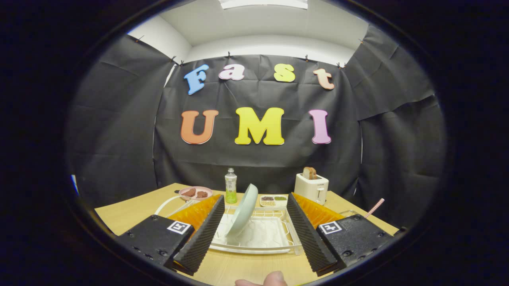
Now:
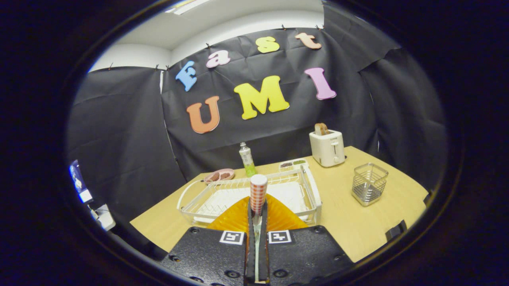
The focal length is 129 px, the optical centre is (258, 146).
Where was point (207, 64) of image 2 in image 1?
[220, 74]
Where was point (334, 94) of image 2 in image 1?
[329, 140]
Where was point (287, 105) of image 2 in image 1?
[282, 142]
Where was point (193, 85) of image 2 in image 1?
[197, 91]
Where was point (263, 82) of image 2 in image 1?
[266, 111]
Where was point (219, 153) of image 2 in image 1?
[200, 168]
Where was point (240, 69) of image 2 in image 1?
[250, 91]
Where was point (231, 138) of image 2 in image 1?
[217, 158]
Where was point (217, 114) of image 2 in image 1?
[211, 129]
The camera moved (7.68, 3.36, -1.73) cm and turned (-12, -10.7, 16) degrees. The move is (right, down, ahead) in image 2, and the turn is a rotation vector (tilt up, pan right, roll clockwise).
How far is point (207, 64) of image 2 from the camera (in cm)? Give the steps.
Match in image 1: (220, 74)
Lens distortion: too large to triangulate
Depth by eye ≈ 80.6 cm
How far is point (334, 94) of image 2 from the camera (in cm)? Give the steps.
Match in image 1: (329, 140)
Lens distortion: too large to triangulate
Depth by eye ≈ 71.4 cm
